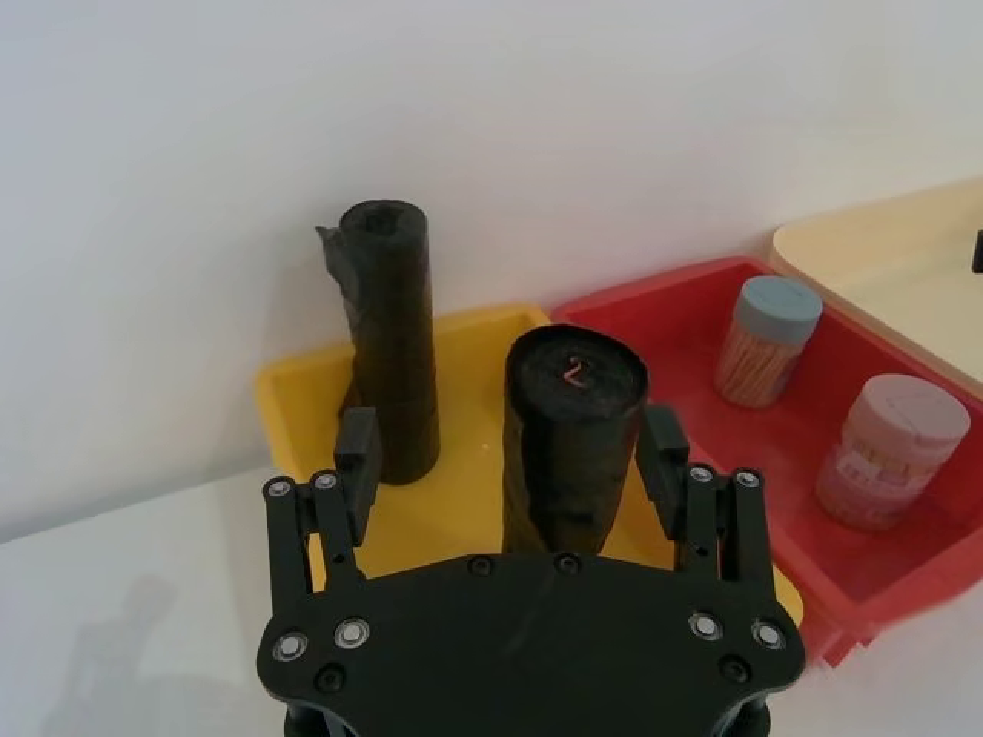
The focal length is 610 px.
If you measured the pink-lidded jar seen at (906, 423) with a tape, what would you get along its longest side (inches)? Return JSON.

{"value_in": 3.6}

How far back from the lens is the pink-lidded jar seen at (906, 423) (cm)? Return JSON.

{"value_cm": 30.6}

